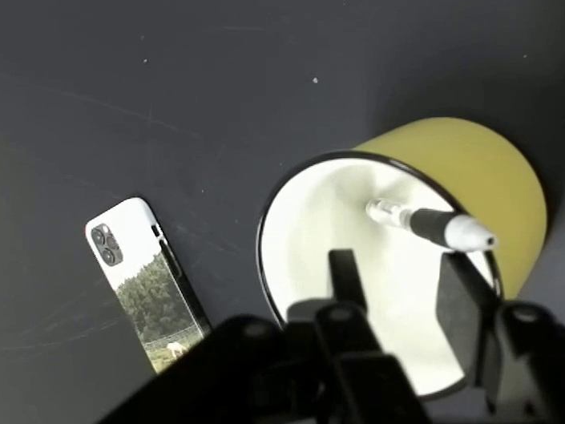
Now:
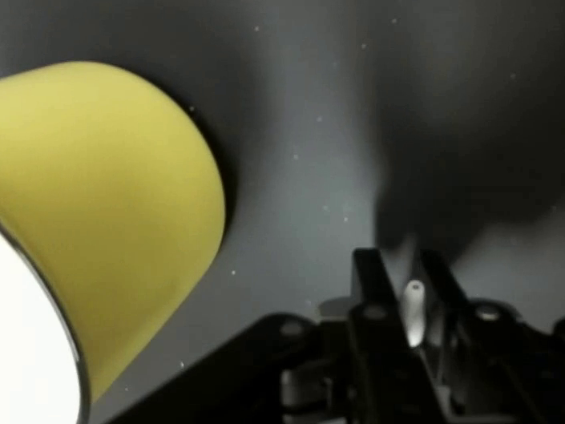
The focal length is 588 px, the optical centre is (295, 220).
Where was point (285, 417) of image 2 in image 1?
on the gripper
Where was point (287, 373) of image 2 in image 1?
on the gripper
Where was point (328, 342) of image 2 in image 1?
on the gripper
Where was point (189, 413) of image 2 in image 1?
on the gripper
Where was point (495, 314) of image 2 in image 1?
on the gripper
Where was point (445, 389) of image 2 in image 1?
on the gripper
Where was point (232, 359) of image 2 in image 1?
on the gripper
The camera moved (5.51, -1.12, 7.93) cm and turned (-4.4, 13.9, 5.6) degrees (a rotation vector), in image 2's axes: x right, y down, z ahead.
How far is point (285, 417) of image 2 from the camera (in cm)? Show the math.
In image 1: it moves with the camera, so can't triangulate
Depth by eye ~ 12.2 cm
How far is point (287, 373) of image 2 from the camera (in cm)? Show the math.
In image 1: it moves with the camera, so can't triangulate
Depth by eye ~ 11.0 cm
